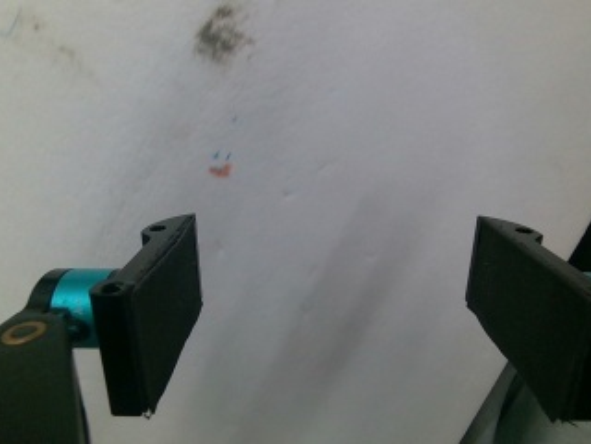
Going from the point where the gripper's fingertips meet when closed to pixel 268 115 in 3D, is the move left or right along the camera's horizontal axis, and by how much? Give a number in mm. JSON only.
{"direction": "left", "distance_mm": 21}

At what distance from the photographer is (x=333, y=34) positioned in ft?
0.54

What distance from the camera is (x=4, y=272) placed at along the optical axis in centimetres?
17.4

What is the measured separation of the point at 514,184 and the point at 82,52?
7.45 inches

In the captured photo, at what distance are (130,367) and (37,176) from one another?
13.9cm

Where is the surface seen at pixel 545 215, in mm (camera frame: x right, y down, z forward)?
(104, -3, 165)

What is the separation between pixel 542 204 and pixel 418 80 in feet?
0.24

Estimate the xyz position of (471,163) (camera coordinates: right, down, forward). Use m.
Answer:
(0.073, -0.024, 0.165)

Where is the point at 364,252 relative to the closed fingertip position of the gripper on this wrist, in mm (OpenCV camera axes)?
(19, 5, 55)

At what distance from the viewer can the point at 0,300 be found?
6.89 inches

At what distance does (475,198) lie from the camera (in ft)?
0.54

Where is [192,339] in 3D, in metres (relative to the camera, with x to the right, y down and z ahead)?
(-0.044, 0.051, 0.173)

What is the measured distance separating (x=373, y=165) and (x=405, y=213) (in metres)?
0.02

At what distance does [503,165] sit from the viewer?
0.17 meters

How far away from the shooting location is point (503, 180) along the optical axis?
0.541ft

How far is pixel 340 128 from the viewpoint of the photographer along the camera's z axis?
0.546ft

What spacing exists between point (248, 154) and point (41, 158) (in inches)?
3.53

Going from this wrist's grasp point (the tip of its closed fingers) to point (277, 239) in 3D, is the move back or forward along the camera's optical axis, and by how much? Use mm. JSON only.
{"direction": "forward", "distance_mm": 56}

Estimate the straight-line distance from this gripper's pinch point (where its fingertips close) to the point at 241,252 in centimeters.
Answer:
6.6

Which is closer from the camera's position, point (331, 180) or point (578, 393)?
point (578, 393)

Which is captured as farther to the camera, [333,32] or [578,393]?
[333,32]

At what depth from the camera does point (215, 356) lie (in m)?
0.17

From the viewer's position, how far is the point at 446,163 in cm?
16.5

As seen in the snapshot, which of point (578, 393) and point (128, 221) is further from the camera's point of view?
point (128, 221)

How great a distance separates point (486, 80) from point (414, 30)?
0.04 metres
